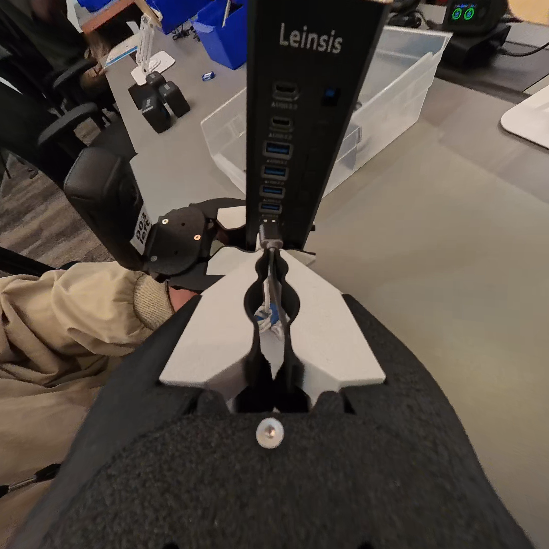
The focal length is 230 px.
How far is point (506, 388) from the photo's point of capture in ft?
0.674

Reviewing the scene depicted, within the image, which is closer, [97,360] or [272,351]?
[272,351]

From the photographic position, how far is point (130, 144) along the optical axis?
104.9 cm

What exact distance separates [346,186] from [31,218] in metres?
3.033

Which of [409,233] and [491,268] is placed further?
[409,233]

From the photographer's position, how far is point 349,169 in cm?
35.0

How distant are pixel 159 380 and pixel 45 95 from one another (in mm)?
2456

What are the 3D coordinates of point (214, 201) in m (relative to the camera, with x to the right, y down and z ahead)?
(-0.060, -0.072, 0.228)

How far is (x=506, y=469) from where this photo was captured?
185 mm

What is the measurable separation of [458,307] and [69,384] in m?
0.469

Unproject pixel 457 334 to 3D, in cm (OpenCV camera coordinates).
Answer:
(18.6, 6.1, 23.3)

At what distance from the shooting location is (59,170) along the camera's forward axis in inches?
36.07

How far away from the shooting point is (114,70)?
3.546 feet

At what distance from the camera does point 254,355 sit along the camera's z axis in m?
0.072

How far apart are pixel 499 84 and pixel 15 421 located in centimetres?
72.2

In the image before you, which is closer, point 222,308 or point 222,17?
point 222,308

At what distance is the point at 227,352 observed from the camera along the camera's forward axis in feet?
0.235
